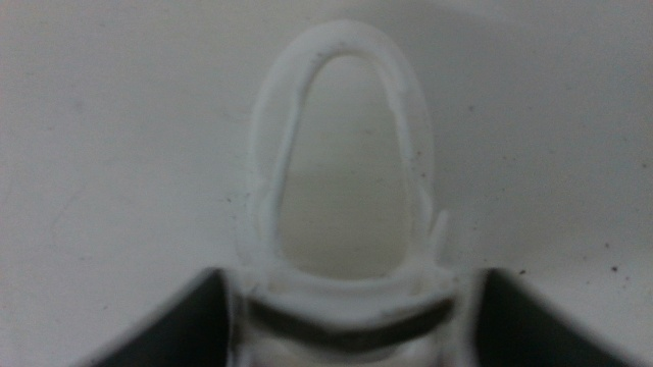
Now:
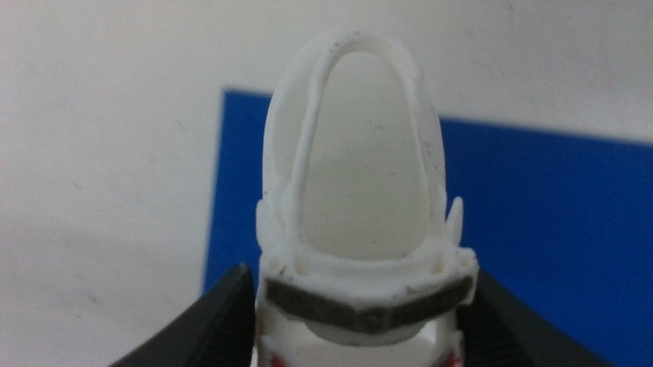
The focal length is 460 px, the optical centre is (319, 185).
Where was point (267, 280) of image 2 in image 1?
on the gripper
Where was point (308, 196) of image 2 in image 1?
moved
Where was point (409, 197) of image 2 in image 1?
moved
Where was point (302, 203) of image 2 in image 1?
moved
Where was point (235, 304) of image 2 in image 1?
on the gripper
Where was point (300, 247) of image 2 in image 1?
moved
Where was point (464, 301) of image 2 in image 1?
on the gripper
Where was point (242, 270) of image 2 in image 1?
on the gripper
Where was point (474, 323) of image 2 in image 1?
on the gripper
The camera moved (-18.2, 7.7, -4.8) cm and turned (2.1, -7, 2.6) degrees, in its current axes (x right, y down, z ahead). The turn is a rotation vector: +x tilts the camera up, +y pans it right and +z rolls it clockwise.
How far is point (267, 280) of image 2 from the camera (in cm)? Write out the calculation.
Match in image 1: it moves with the camera, so can't triangulate
Depth by eye ≈ 10.6 cm
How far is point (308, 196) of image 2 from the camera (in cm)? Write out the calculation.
Match in image 1: it moved, so can't triangulate
Depth by eye ≈ 11.8 cm
